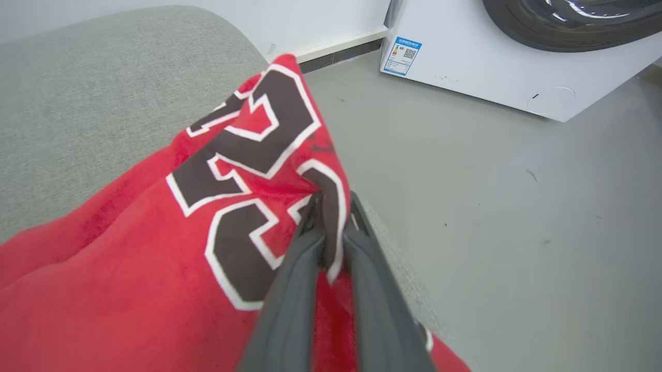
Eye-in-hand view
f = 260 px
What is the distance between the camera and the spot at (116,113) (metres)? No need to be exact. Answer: 0.19 m
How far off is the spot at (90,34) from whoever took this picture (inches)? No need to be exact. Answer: 9 in
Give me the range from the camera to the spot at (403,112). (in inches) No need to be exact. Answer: 26 in
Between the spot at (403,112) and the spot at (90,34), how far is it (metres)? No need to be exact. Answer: 0.61 m
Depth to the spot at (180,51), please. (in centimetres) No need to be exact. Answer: 24 cm
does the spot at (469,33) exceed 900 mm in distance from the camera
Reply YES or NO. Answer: NO
